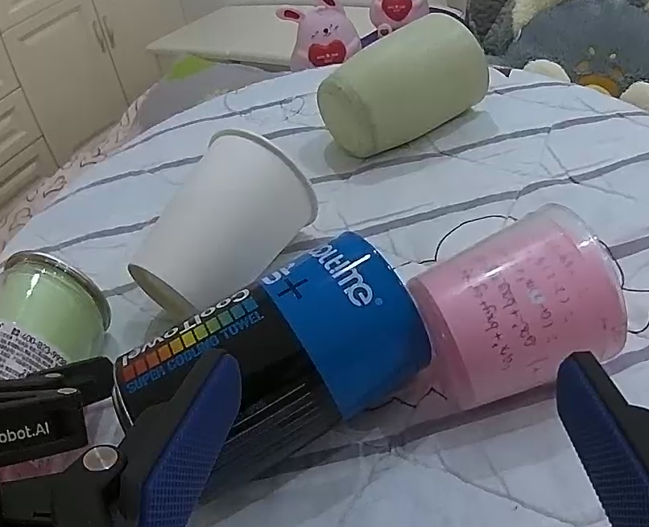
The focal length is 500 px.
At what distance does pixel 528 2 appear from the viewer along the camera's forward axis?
2.456 ft

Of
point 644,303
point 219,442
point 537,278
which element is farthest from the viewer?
point 644,303

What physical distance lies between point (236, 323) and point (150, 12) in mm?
2053

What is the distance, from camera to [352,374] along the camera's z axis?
0.17 meters

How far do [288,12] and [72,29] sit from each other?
4.497ft

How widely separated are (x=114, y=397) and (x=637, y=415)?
0.16m

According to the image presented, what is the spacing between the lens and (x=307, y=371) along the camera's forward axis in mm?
163

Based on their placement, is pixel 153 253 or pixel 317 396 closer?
pixel 317 396

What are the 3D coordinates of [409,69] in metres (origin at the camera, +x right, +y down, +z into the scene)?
(0.053, -0.125, 0.300)

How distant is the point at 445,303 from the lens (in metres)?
0.16

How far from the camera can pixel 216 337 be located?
0.17m

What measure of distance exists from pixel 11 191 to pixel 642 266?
1.98 metres

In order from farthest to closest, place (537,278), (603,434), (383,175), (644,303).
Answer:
(383,175), (644,303), (537,278), (603,434)

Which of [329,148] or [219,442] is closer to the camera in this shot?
[219,442]

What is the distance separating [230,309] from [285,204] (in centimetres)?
8.7

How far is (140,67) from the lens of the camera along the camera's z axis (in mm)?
1867

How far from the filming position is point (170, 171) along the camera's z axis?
1.212 feet

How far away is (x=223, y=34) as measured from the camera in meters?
1.41

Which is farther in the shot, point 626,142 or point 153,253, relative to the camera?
point 626,142

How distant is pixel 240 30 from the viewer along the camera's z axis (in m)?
1.40

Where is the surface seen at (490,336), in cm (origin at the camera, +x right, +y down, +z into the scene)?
(5.5, 2.5, 15.8)

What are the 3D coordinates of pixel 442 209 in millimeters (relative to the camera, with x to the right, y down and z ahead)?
(67, -31, 278)

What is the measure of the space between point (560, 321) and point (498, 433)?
0.175 feet
